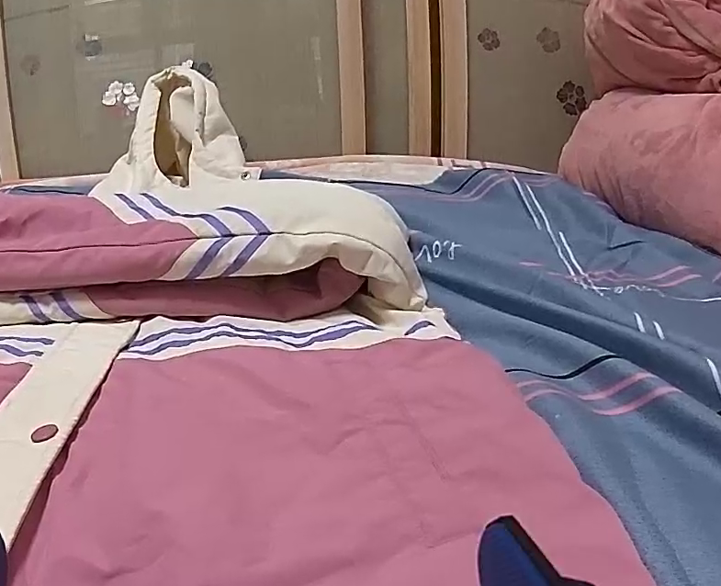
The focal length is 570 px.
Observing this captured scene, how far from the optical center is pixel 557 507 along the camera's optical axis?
0.20 metres

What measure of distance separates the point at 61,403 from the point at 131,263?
0.13 meters

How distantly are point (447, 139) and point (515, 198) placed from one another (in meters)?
0.44

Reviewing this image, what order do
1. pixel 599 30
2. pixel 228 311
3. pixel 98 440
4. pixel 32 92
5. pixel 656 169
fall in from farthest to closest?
pixel 32 92 > pixel 599 30 > pixel 656 169 > pixel 228 311 > pixel 98 440

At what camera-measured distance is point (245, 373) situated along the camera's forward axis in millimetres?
296

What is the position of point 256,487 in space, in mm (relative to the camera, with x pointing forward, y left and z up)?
(212, 40, -77)

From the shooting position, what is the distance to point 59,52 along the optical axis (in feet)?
3.35

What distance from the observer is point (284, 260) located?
0.38m

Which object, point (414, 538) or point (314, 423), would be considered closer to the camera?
point (414, 538)

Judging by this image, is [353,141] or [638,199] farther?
[353,141]

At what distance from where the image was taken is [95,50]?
40.72 inches

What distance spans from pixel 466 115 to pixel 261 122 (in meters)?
0.44

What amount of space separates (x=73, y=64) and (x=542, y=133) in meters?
1.03

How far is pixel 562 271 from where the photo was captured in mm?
569

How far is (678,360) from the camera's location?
1.109 ft

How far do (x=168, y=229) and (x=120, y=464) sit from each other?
213mm

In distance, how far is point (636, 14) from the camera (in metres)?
0.71

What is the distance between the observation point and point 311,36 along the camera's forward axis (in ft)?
3.56

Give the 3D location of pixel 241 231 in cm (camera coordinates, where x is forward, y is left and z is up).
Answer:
(38.4, 8.1, 4.4)

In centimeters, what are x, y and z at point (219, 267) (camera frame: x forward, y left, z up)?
(37.8, 9.5, 1.8)

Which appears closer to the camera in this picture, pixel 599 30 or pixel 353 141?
pixel 599 30

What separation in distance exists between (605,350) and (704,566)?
176 millimetres

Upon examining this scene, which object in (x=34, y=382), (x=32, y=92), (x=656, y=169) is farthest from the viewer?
(x=32, y=92)
